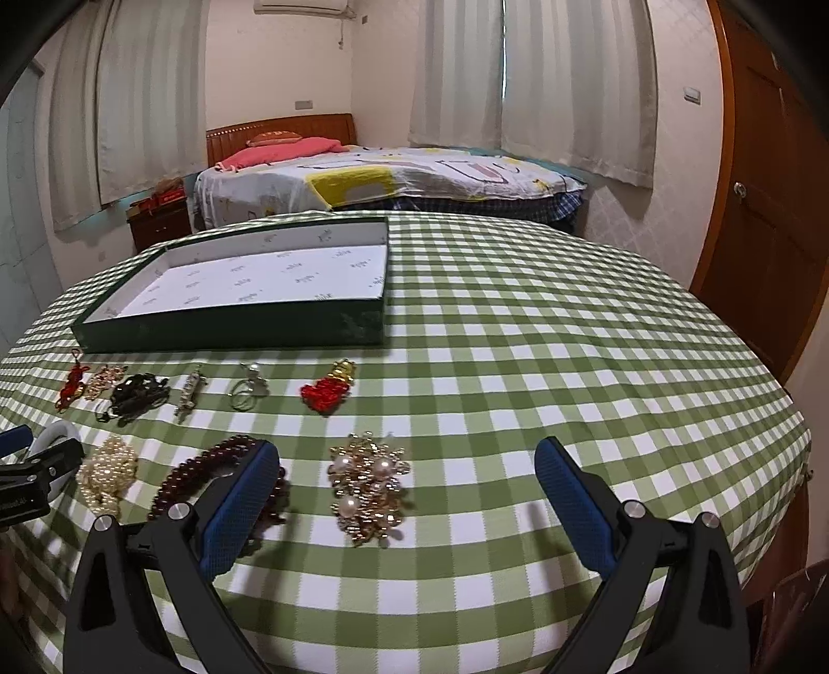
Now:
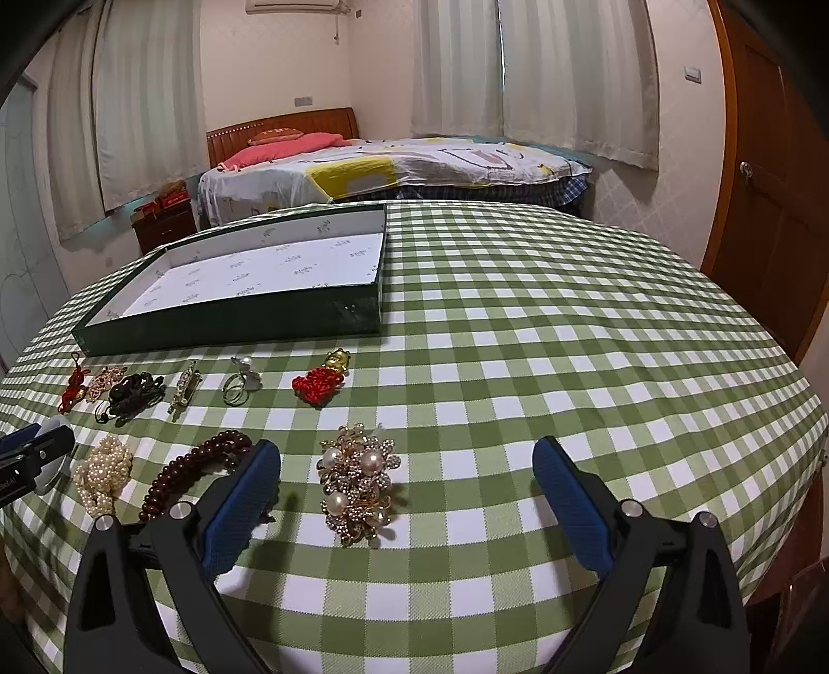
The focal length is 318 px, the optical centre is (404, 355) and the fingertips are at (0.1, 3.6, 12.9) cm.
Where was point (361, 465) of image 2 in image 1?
[372, 470]
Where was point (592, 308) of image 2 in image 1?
[583, 327]
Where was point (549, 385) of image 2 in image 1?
[542, 400]
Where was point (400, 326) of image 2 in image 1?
[402, 339]
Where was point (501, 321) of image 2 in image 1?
[497, 338]
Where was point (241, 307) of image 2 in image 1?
[247, 313]
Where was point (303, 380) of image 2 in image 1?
[311, 389]
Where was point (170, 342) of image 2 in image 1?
[173, 344]
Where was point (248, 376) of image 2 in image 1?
[256, 382]
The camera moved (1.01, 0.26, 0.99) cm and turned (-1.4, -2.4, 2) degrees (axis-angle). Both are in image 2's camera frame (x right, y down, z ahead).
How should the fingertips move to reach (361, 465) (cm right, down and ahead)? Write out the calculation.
Same point in image 1: (372, 470)
Lens distortion: small
Corrected for the turn = (372, 470) rotated by (1.4, 2.4, -2) degrees = (389, 462)
Disparity in x = 389 − 361 = 28 px
Pixels from centre = 389 − 404 = -15 px
Depth = (focal length × move right − pixels from centre × move ahead) ÷ disparity = (318 × 1.01 − (-15) × 0.99) ÷ 28 = (321.18 − (-14.85)) ÷ 28 = 336.03 ÷ 28 = 12.0 cm
Right of the camera ≈ -1.7 cm
Down from the camera ≈ 4.3 cm
From the fingertips = (right, down, depth) − fingertips = (-1.7, 4.3, 12.0) − (0.1, 3.6, 12.9) = (-1.8, 0.7, -0.9) cm
Between the fingers? yes
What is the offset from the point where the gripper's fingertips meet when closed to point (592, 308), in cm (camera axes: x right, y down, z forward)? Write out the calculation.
Same point in image 1: (583, 327)
Lens distortion: too large to triangulate
Estimated depth ≈ 21.7 cm
Right of the camera ≈ 14.9 cm
Down from the camera ≈ -3.7 cm
From the fingertips = (right, down, depth) − fingertips = (14.9, -3.7, 21.7) − (0.1, 3.6, 12.9) = (14.8, -7.3, 8.8) cm
Between the fingers? no
